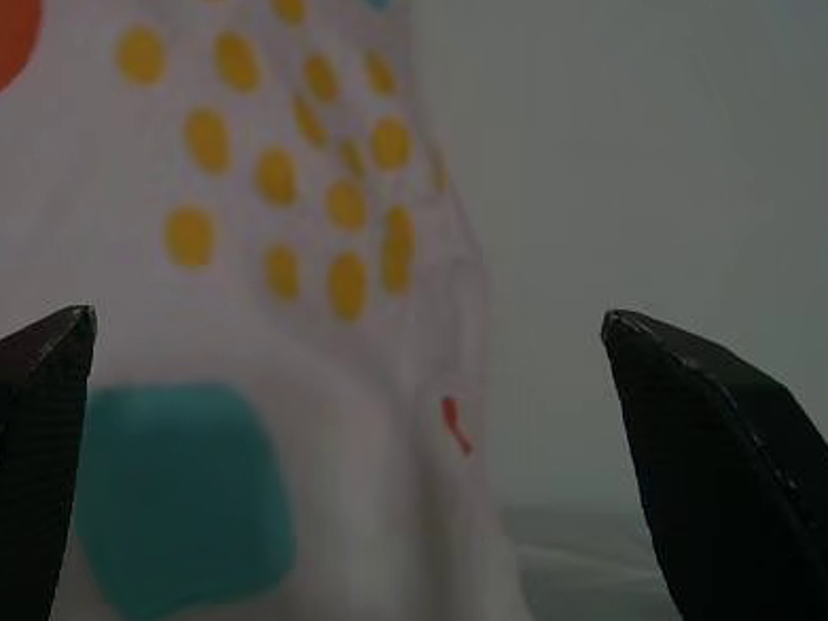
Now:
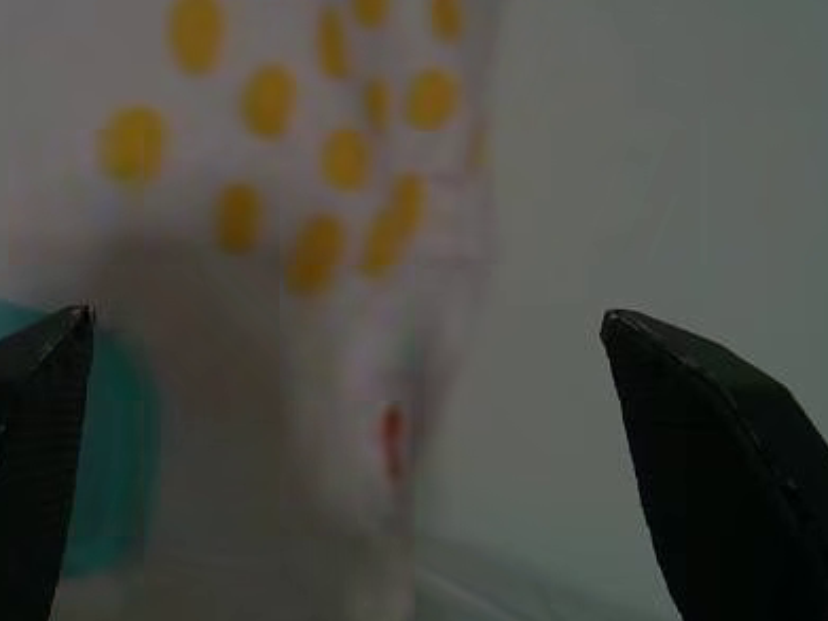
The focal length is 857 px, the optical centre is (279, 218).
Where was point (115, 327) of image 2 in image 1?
[218, 381]
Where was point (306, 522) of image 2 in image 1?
[412, 501]
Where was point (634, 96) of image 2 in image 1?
[543, 99]
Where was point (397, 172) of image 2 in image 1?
[386, 206]
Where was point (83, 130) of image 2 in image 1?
[150, 237]
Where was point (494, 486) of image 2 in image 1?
[546, 450]
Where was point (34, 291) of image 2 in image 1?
[153, 370]
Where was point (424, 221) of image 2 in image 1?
[419, 239]
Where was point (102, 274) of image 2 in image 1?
[198, 342]
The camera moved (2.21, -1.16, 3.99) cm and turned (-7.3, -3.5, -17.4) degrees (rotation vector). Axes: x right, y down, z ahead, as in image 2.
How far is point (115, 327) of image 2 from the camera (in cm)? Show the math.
In image 1: (218, 381)
Lens distortion: small
Corrected for the turn = (218, 381) rotated by (7.3, 3.5, 17.4) degrees = (241, 254)
Parallax in x = 241 - 115 = 126 px
Pixels from centre = 241 - 279 = -38 px
Depth = (focal length * move right - pixels from centre * move ahead) / parallax = (857 * 2.21 - (-38) * 3.99) / 126 = (1893.97 - (-151.62)) / 126 = 2045.59 / 126 = 16.2 cm
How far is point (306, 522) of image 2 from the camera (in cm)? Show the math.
In image 1: (412, 501)
Lens distortion: small
Corrected for the turn = (412, 501) rotated by (7.3, 3.5, 17.4) degrees = (387, 421)
Parallax in y = 421 - 522 = -101 px
Pixels from centre = 421 - 218 = 203 px
Depth = (focal length * move down - pixels from centre * move ahead) / parallax = (857 * (-1.16) - 203 * 3.99) / (-101) = (-994.12 - 809.97) / (-101) = -1804.09 / (-101) = 17.9 cm
